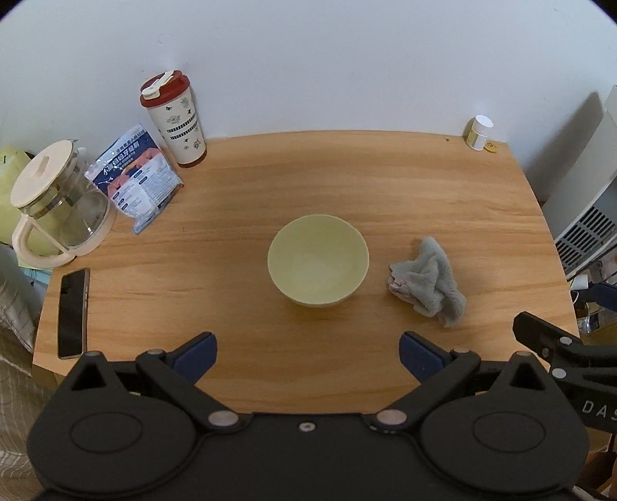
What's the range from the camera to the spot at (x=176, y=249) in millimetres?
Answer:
518 millimetres from the camera.
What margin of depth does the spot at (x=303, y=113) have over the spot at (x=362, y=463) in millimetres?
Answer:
Roughly 509 millimetres.
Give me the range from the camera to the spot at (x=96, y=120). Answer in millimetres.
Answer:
486 millimetres or so.
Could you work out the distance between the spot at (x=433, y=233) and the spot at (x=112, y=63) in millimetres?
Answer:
~692 millimetres
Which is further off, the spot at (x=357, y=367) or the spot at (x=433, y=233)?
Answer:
The farther one is the spot at (x=433, y=233).
